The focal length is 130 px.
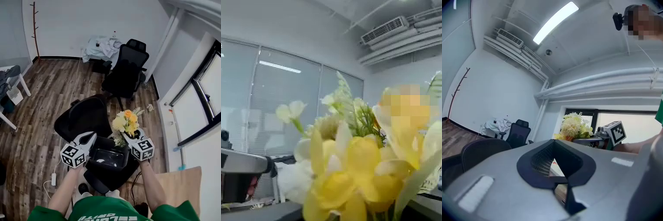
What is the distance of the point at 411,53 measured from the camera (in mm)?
2344

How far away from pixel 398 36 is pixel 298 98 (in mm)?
1987

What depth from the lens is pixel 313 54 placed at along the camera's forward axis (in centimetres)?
244.1

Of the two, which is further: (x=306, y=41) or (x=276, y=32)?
(x=306, y=41)

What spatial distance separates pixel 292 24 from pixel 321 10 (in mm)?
735

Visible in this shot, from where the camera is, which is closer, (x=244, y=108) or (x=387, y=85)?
(x=244, y=108)

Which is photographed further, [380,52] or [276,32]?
[380,52]

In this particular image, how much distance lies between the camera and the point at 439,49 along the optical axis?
71.92 inches

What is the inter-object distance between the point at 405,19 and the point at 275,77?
2241 millimetres

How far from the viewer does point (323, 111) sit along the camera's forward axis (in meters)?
2.50

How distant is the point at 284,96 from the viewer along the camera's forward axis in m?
2.17

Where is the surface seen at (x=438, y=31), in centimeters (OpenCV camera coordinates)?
(150.4, -127.7, 146.3)

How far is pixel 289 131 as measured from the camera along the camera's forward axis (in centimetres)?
217.3

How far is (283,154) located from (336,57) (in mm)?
2040

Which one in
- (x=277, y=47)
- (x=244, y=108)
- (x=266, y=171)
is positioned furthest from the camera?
(x=277, y=47)

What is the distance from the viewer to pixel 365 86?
307.7cm

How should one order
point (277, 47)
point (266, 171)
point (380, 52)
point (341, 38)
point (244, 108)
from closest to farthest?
point (266, 171) < point (244, 108) < point (277, 47) < point (380, 52) < point (341, 38)

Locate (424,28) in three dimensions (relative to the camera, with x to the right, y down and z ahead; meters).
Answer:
(1.378, -1.379, 1.646)

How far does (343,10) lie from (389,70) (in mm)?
1545

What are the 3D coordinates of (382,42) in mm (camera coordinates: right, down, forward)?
(887, -1299, 2272)

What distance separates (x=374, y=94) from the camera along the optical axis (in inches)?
113.89

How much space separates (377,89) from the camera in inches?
112.96

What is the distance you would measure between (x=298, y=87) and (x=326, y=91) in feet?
1.74
